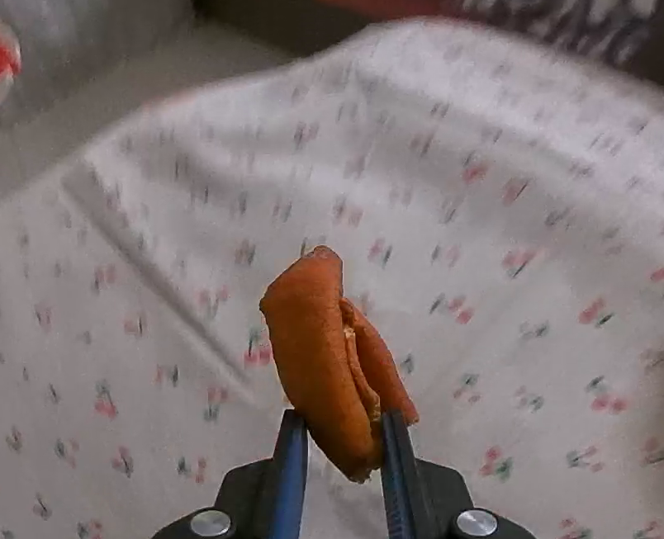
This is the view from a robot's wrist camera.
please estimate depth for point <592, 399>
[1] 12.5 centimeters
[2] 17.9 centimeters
[2] 17.9 centimeters
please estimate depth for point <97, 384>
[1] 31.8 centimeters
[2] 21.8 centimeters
[2] 21.8 centimeters
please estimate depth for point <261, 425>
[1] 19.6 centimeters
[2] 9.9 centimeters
[1] 19.6 centimeters
